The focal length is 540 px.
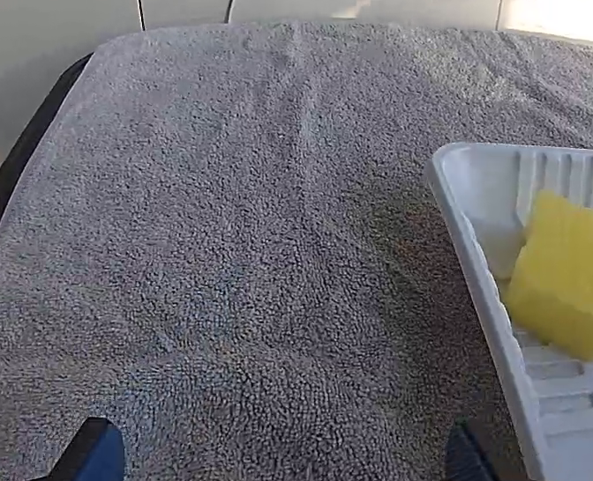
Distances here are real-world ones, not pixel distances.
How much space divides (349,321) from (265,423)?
0.055 m

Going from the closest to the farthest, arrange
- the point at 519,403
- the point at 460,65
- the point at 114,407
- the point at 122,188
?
1. the point at 519,403
2. the point at 114,407
3. the point at 122,188
4. the point at 460,65

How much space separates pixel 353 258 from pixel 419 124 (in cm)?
13.2

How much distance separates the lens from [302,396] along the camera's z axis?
184 mm

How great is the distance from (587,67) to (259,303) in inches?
15.32

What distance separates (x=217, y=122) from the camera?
32.7cm

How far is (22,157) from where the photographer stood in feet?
1.028

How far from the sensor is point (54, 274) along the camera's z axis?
0.233 meters

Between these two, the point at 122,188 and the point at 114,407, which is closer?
the point at 114,407

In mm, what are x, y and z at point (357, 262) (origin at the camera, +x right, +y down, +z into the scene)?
(26, 9, 233)

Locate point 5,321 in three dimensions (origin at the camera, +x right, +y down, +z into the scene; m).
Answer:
(-0.125, 0.033, 0.209)

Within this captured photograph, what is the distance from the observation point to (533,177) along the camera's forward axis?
255 millimetres

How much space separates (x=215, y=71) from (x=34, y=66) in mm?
294

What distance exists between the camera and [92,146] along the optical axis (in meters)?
0.313

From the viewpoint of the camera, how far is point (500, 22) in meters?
0.542

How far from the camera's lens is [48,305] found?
8.44 inches

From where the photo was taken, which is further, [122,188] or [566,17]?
[566,17]

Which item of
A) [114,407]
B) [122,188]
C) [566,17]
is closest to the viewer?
[114,407]

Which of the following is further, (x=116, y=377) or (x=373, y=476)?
(x=116, y=377)

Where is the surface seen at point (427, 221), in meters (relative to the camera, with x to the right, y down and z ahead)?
(0.063, -0.010, 0.258)

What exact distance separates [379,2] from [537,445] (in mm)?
495

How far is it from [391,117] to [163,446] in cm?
24.2

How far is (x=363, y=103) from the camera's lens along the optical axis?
13.56 inches
